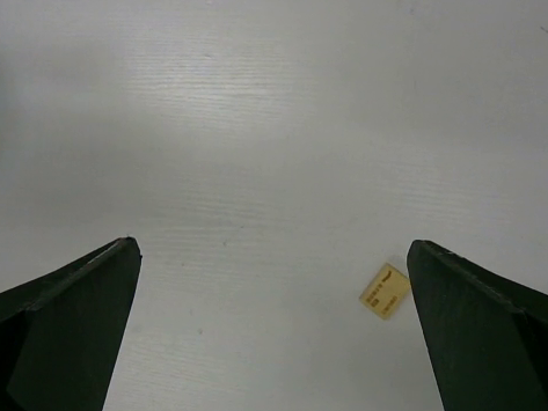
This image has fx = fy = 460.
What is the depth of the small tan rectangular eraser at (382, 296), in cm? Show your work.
Actual size ≈ 3.2 cm
Endpoints: (372, 310), (400, 273)
Apparent size = √((400 − 372)² + (310 − 273)²) = 46 px
Depth = focal length × actual size ÷ apparent size = 460 × 3.2 ÷ 46 = 32.0 cm
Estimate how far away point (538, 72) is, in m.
0.302
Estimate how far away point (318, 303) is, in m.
0.325
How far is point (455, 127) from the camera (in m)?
0.311
